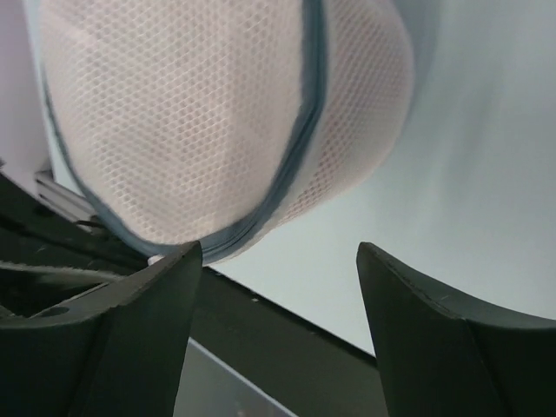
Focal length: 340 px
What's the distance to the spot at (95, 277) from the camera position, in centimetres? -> 17.8 centimetres
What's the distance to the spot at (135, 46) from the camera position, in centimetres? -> 15.1 centimetres
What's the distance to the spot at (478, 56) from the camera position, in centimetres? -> 19.2 centimetres
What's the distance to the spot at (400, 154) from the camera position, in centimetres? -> 23.4 centimetres
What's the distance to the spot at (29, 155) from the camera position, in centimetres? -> 62.1 centimetres
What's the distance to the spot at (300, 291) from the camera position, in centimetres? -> 32.9 centimetres
